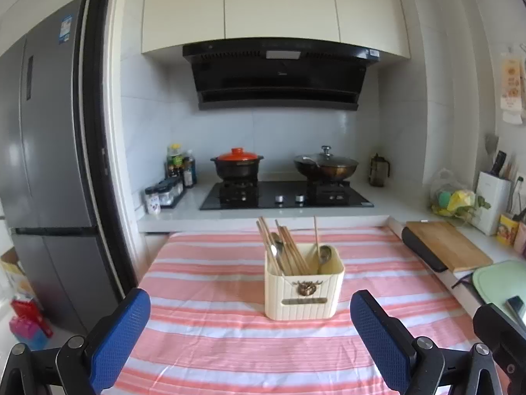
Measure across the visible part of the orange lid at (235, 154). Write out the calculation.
True size ≈ 15.4 cm
Opposite edges: (223, 154), (256, 154)
Apparent size = 256 - 223 = 33 px
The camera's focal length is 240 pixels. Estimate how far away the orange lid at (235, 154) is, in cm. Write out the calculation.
Distance from the camera = focal length × true size / apparent size = 240 × 15.4 / 33 = 112.0 cm
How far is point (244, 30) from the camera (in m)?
0.76
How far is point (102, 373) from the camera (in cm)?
6.1
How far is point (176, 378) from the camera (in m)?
0.35
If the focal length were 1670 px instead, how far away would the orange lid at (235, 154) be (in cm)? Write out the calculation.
Distance from the camera = focal length × true size / apparent size = 1670 × 15.4 / 33 = 779.3 cm
